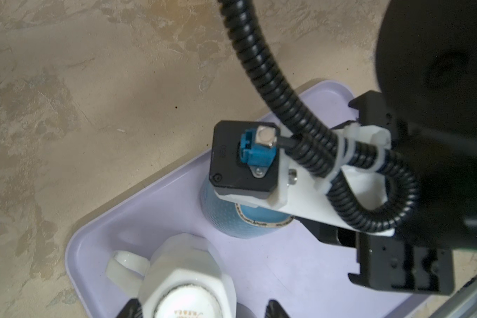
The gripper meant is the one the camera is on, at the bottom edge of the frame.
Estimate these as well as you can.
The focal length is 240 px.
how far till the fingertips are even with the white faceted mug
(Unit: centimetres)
around 4.2 cm
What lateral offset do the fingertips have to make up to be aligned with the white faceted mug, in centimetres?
left: 1.6 cm
